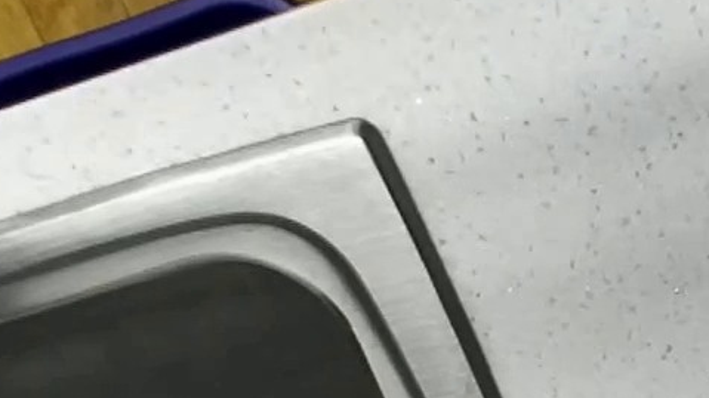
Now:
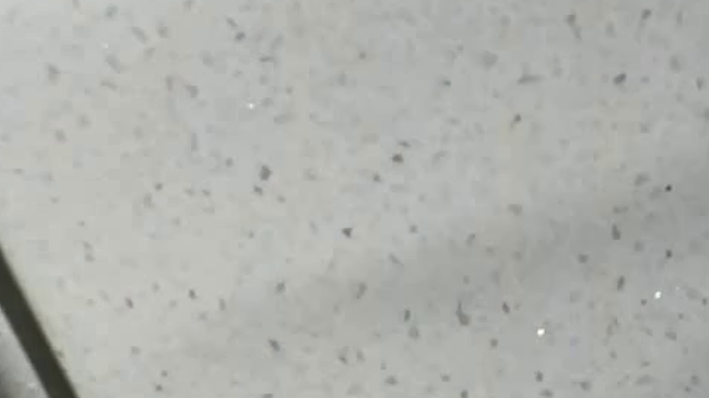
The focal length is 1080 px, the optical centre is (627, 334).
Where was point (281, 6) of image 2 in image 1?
[691, 266]
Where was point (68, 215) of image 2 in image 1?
[547, 374]
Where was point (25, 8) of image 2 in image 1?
[543, 269]
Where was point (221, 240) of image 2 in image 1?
[638, 383]
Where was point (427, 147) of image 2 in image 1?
out of view
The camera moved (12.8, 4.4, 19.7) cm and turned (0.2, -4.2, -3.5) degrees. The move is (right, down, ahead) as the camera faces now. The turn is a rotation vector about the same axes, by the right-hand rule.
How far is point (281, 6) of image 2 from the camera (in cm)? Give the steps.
Same point in image 1: (691, 266)
Lens distortion: small
Without the rotation = (691, 266) rotated by (-0.2, 4.2, 3.5) degrees = (775, 276)
Shift in x = 775 − 281 = 494 px
Pixels from centre = 775 − 627 = 148 px
Depth = (focal length × move right − pixels from centre × move ahead) / shift = (1080 × 12.8 − 148 × 19.7) / 494 = (13824 − 2915.6) / 494 = 10908.4 / 494 = 22.1 cm
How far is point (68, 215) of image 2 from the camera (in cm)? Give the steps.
Same point in image 1: (547, 374)
Lens distortion: small
Without the rotation = (547, 374) rotated by (-0.2, 4.2, 3.5) degrees = (624, 375)
Shift in x = 624 − 68 = 556 px
Pixels from centre = 624 − 627 = -3 px
Depth = (focal length × move right − pixels from centre × move ahead) / shift = (1080 × 12.8 − (-3) × 19.7) / 556 = (13824 − (-59.1)) / 556 = 13883.1 / 556 = 25.0 cm
